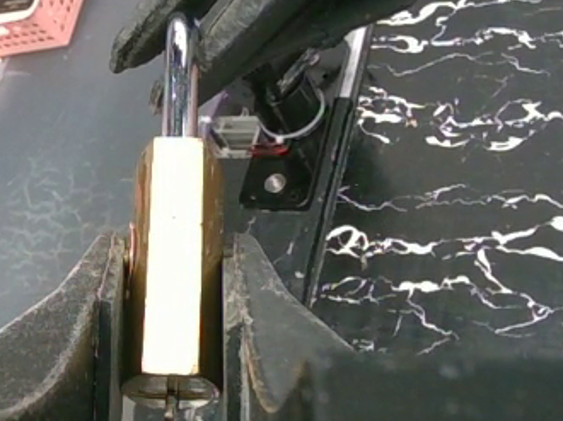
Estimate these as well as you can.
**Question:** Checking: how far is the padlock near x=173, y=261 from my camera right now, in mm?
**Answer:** 117

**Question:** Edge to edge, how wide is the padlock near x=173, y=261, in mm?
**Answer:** 14

